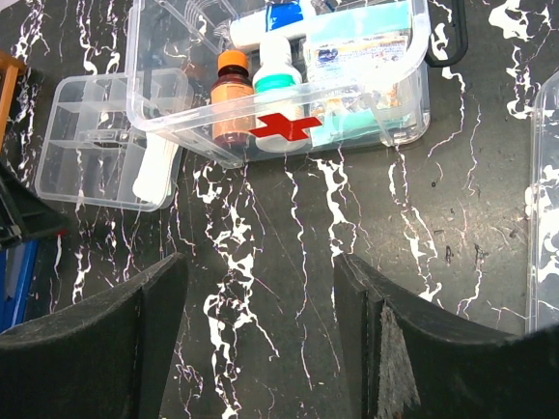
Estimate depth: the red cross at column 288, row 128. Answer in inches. 11.8
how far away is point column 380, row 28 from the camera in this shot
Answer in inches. 11.4
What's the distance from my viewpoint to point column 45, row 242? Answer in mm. 482
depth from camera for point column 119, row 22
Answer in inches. 19.6
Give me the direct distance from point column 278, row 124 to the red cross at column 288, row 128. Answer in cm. 1.2
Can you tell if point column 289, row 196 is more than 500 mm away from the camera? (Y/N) N.
